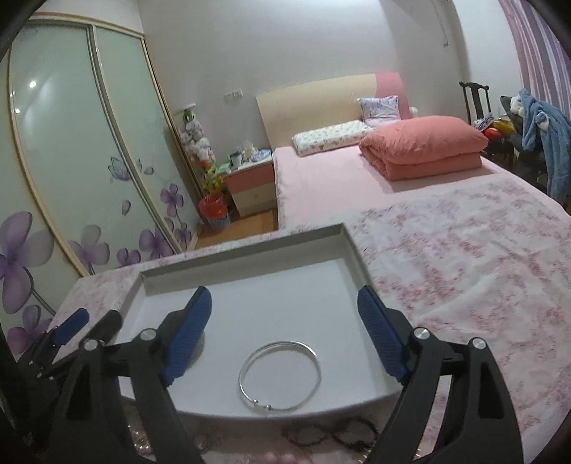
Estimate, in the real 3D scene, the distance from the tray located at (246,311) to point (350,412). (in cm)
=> 15.5 centimeters or so.
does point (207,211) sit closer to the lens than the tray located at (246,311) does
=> Nope
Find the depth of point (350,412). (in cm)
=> Point (350,412) sits about 12.2 centimeters away.
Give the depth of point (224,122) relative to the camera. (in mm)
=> That's 1894 millimeters.
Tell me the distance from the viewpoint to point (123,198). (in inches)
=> 44.7 inches.
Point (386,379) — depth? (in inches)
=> Somewhere near 5.3 inches.
